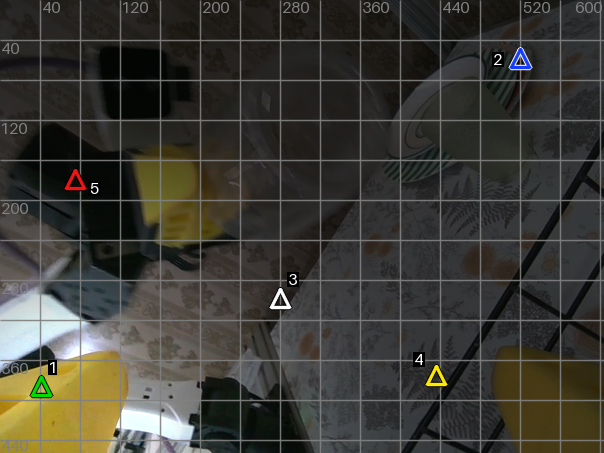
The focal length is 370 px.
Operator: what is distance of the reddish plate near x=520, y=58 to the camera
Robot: 514 mm.
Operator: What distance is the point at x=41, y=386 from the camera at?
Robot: 72 mm.
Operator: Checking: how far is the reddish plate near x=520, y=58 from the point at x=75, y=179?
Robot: 571 mm.
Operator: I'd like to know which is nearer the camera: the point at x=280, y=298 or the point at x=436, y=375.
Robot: The point at x=436, y=375.
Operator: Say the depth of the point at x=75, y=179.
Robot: 207 mm.
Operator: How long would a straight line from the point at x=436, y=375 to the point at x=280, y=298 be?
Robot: 494 mm.
